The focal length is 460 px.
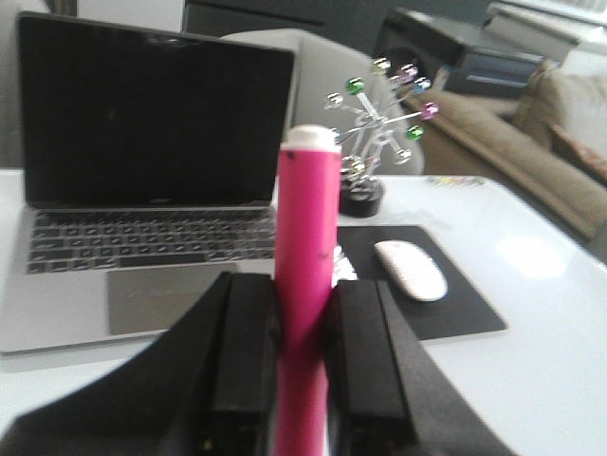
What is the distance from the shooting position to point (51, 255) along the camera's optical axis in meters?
0.48

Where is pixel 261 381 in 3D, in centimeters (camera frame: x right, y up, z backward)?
(-0.7, -3.0, -8.0)

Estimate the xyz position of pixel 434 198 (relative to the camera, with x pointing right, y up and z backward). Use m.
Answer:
(0.229, 0.015, -0.817)

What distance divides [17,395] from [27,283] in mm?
117

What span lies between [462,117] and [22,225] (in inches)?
53.08

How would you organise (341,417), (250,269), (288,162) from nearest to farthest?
(341,417)
(288,162)
(250,269)

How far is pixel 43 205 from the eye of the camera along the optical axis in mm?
539

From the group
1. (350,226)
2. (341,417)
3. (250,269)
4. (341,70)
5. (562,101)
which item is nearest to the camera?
(341,417)

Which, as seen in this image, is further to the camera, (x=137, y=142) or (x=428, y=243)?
(x=428, y=243)

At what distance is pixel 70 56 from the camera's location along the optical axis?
0.49m

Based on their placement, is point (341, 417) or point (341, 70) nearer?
point (341, 417)

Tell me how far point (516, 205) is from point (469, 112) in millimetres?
752

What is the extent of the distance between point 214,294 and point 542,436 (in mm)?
461

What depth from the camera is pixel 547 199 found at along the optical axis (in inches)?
48.30

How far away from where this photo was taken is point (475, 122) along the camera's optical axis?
149.5cm

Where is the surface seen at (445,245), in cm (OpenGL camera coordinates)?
(20.9, -5.7, -69.2)

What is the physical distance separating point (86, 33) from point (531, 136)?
4.699 ft

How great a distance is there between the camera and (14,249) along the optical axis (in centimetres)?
47.4

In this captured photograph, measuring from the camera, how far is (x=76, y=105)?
0.51 meters

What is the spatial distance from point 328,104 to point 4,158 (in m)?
0.60

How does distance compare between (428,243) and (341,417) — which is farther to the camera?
(428,243)

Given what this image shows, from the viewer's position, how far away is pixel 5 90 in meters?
0.79

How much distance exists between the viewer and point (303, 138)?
0.10m
